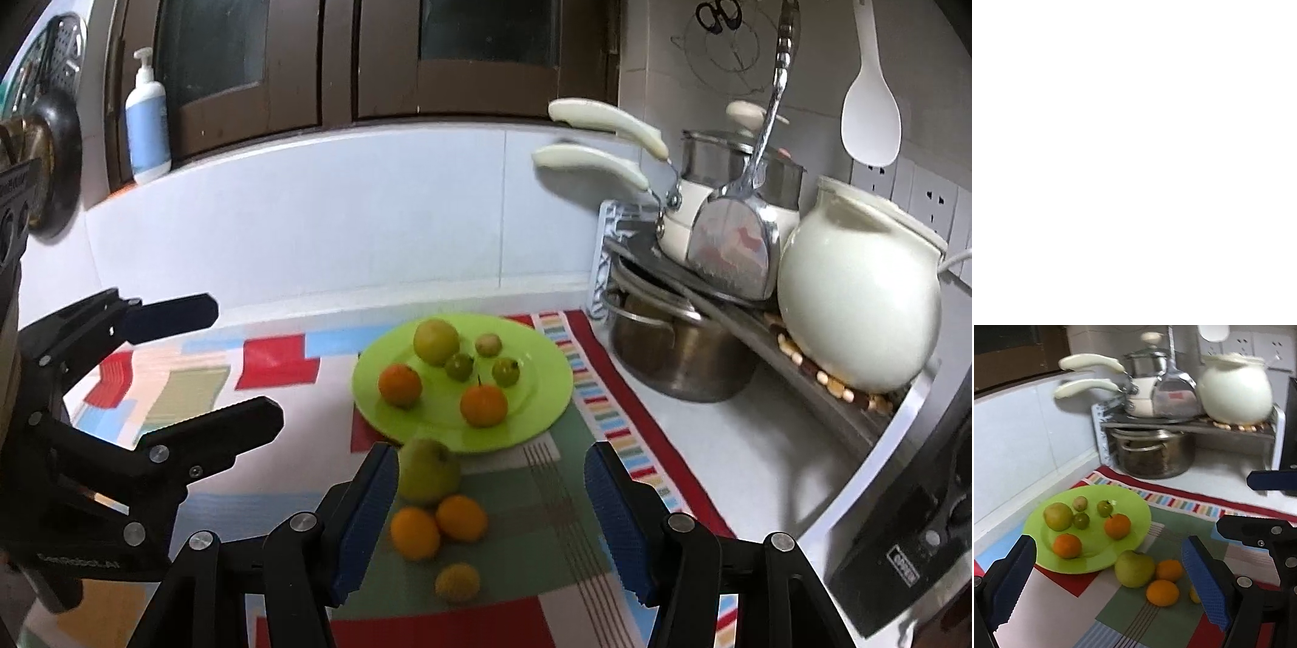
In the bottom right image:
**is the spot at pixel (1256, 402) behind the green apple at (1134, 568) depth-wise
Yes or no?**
yes

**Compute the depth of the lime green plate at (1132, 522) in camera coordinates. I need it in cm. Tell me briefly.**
The z-distance from the camera to the lime green plate at (1132, 522) is 35.3 cm.

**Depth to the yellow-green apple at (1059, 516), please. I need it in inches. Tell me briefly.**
From where the picture was taken, the yellow-green apple at (1059, 516) is about 13.2 in away.

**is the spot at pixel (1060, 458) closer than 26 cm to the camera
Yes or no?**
no

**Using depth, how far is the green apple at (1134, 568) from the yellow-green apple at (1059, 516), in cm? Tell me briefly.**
From the green apple at (1134, 568) to the yellow-green apple at (1059, 516) it is 16.4 cm.

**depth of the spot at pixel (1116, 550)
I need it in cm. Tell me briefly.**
The z-distance from the camera to the spot at pixel (1116, 550) is 30.0 cm.

